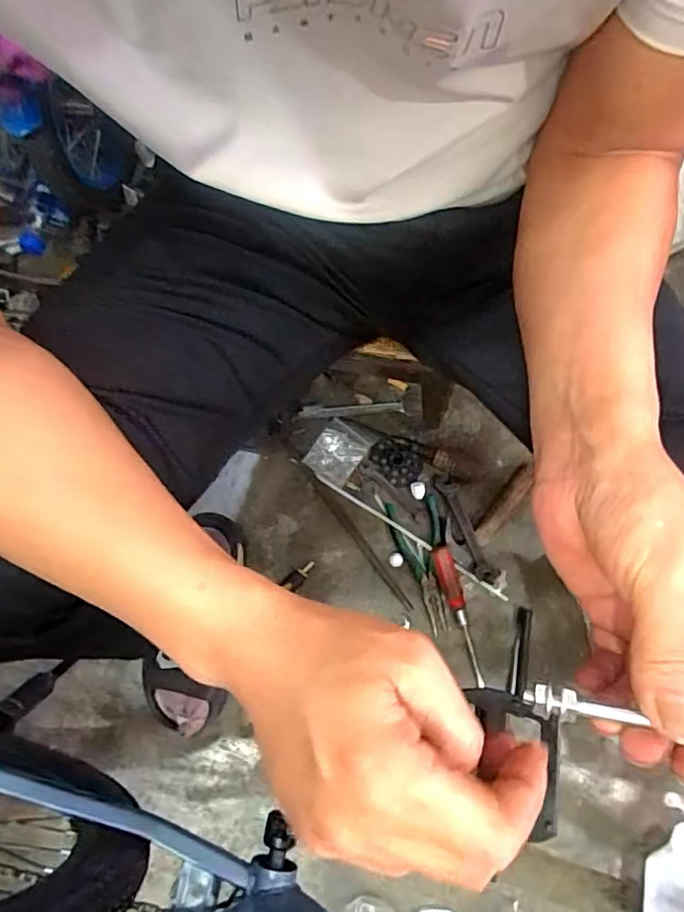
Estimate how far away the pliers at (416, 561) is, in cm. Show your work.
Edge pixels: (389, 503), (445, 631)
Real span across the view ≈ 19.3 cm
Span in pixels = √((445 - 389)² + (631 - 503)²) = 140 px
Focal length ≈ 580 px
Depth = focal length × real span / span in pixels = 580 × 19.3 / 140 = 80.0 cm
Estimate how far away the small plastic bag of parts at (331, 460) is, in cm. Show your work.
Edge pixels: (354, 431), (321, 481)
Real span across the view ≈ 8.6 cm
Span in pixels = √((354 - 321)² + (481 - 431)²) = 60 px
Depth = focal length × real span / span in pixels = 580 × 8.6 / 60 = 83.1 cm
